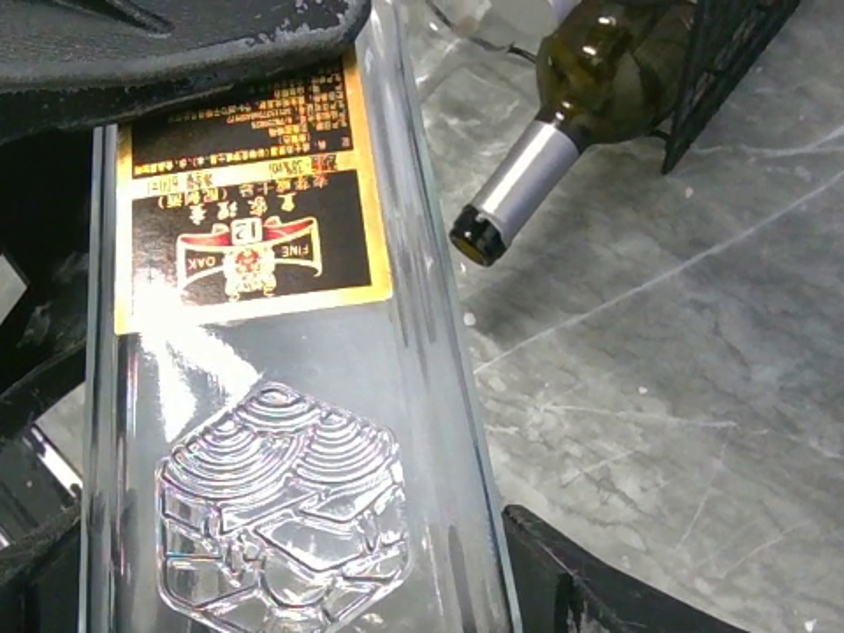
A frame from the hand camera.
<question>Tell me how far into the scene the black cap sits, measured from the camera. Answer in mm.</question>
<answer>Estimated at 367 millimetres.</answer>
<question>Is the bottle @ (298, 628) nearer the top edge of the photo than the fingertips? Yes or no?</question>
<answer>No.</answer>
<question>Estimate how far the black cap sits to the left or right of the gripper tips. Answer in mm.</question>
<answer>Looks like 66 millimetres to the right.</answer>
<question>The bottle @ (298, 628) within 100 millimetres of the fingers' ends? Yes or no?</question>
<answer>Yes.</answer>
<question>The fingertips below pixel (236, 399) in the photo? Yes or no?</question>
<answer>Yes.</answer>
